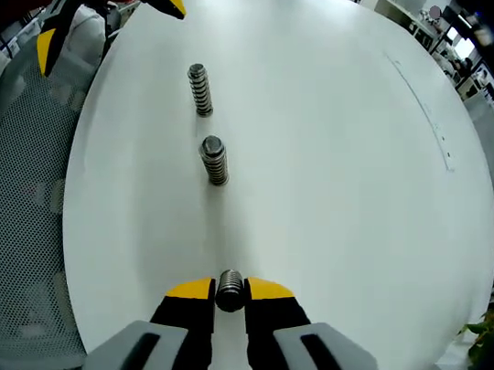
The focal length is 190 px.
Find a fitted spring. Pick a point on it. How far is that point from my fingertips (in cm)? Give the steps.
Where the fingertips would meet: at (237, 277), depth ≈ 12.5 cm
Fitted spring: at (212, 150), depth ≈ 10.9 cm
Forward = object depth - fingertip depth = 10.9 - 12.5 = -1.6 cm
Right of the fingertips ≈ -1.5 cm
Down from the fingertips ≈ -8.4 cm
Distance = √(forward² + right² + down²) = √((-1.6)² + (-1.5)² + (-8.4)²) = 8.7 cm
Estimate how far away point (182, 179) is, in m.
0.17
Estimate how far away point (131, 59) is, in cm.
21.8
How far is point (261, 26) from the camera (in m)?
0.24
